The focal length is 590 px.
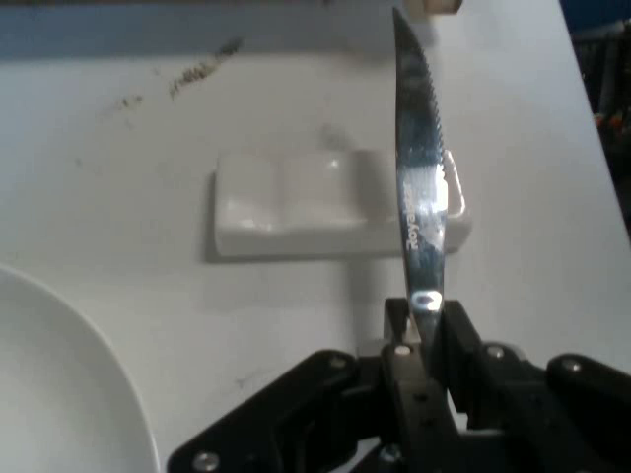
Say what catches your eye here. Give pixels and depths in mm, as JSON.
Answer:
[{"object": "blade", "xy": [418, 167], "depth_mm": 184}, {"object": "plate", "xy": [69, 384], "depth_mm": 201}]

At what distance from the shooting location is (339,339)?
230 mm

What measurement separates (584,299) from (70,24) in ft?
0.863

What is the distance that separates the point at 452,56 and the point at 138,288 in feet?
0.617

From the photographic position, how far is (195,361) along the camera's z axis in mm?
222

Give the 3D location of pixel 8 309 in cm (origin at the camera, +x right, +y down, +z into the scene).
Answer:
(-10.5, 2.5, 20.6)

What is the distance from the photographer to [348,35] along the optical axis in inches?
11.78

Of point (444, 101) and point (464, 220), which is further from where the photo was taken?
point (444, 101)

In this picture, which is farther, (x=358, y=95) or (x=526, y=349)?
(x=358, y=95)

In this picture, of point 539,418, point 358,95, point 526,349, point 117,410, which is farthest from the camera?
point 358,95

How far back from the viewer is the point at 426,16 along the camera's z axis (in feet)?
1.014

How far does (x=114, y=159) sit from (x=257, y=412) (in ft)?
0.567

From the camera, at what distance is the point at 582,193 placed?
272mm

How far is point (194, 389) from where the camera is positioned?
0.218 metres

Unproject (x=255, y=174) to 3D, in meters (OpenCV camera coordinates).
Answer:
(-0.024, -0.025, 0.239)

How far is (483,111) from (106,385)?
205 mm

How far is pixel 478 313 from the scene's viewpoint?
0.791 ft

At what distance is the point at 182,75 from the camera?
27.9cm
